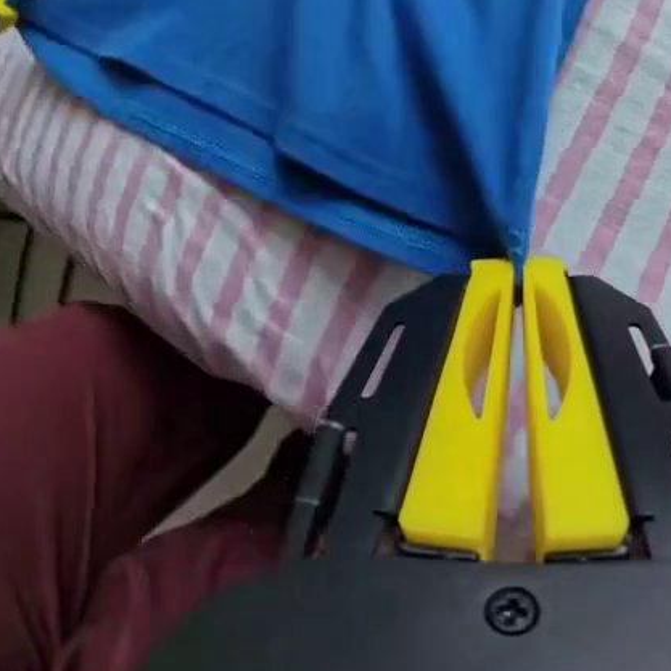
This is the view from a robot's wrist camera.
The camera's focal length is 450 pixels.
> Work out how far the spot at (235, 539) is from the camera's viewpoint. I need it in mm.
The spot at (235, 539) sits about 451 mm away.
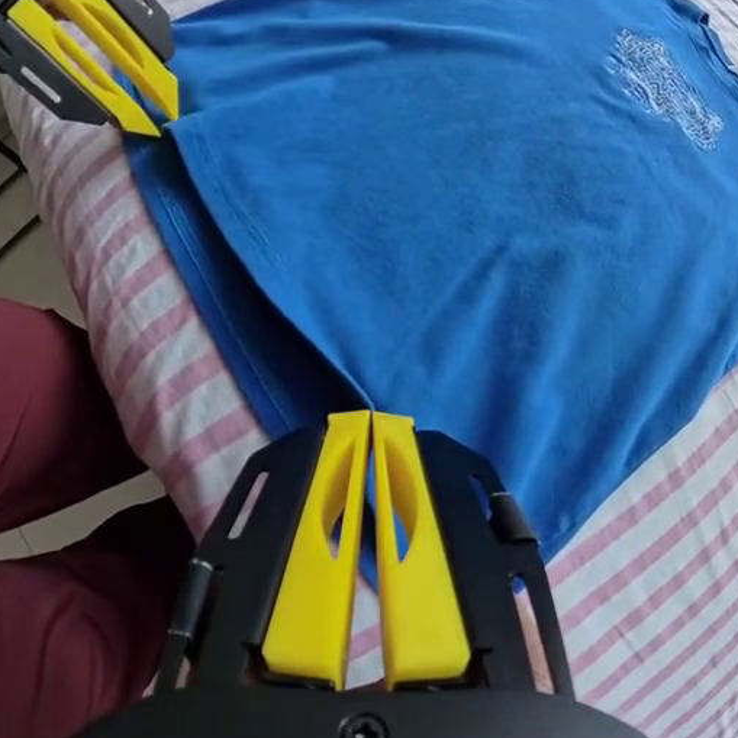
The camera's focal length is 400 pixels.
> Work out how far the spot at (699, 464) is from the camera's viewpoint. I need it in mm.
The spot at (699, 464) sits about 271 mm away.
